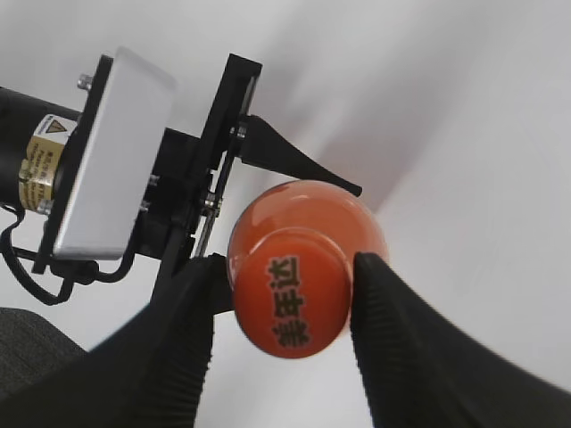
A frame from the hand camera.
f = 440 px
point [416, 187] camera depth: 12.9 inches
lens-to-point [230, 341] distance: 13.9 inches
depth reading for point [473, 77]: 12.6 inches
point [383, 90] depth estimate: 13.0 inches
point [313, 127] observed depth: 13.3 inches
3D distance between point [473, 77] and point [416, 187]: 3.5 inches
proximity winner point [286, 375] vs point [13, 329]: Point [286, 375]
